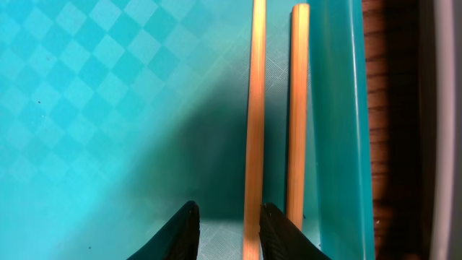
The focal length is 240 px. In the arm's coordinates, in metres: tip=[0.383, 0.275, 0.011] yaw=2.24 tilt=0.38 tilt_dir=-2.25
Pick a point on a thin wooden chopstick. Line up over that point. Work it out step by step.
Thin wooden chopstick: at (255, 119)
Where the gripper would land: (231, 203)
Error right in the picture ≈ 0.011 m
Error up in the picture ≈ 0.038 m
Picture right, in the arm's axes = (cos(yaw), sin(yaw)) = (cos(2.24), sin(2.24)) = (-0.620, 0.784)
Picture up, in the arm's axes = (-sin(yaw), cos(yaw)) = (-0.784, -0.620)
Move = error right × picture right + error up × picture up = 0.011 × (-0.620, 0.784) + 0.038 × (-0.784, -0.620) = (-0.037, -0.015) m
Goal = tip + move = (0.383, 0.275) + (-0.037, -0.015) = (0.346, 0.260) m
Distance to move = √((-0.037)² + (-0.015)²) = 0.040 m
Lined up already (within 0.02 m)? 0.040 ≥ 0.02, so no
